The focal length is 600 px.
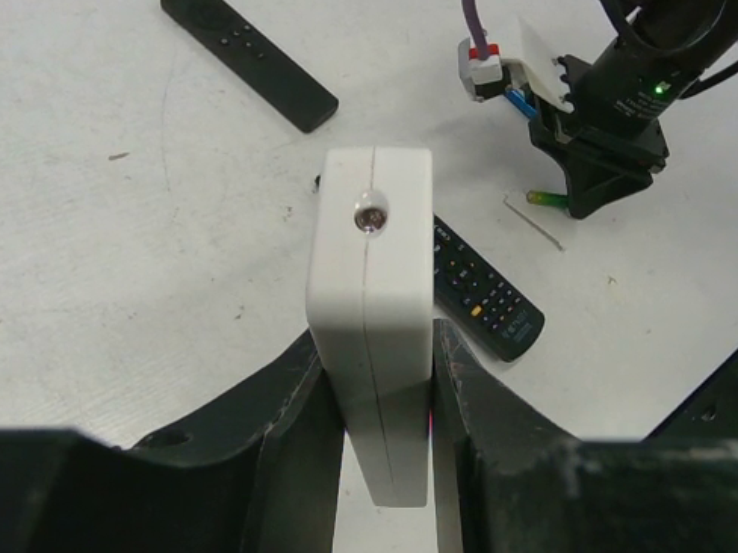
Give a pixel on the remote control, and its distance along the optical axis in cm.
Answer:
[484,293], 40.2 cm

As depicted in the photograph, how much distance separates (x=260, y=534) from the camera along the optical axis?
6.5cm

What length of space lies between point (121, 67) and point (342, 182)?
380mm

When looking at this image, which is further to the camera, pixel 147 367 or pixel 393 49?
pixel 393 49

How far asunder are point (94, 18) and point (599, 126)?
35.8 centimetres

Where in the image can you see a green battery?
(537, 198)

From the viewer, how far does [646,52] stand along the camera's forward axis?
33.8 centimetres

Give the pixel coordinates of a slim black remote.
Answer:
[250,53]

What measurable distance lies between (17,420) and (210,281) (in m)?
0.123

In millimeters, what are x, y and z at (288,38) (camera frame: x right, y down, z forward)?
(-64, -190, 472)

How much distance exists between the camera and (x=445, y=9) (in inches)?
21.48

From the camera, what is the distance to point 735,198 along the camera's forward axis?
0.563 meters

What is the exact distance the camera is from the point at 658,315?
47.1 cm

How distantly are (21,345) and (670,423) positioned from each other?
1.415ft

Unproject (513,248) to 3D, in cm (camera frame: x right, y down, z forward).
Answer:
(11.2, -2.2, 45.4)

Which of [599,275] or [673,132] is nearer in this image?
[599,275]

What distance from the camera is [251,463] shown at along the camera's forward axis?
65 millimetres

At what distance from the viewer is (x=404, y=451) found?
14.7cm

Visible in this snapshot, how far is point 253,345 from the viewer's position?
14.38 inches

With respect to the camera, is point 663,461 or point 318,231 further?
point 318,231
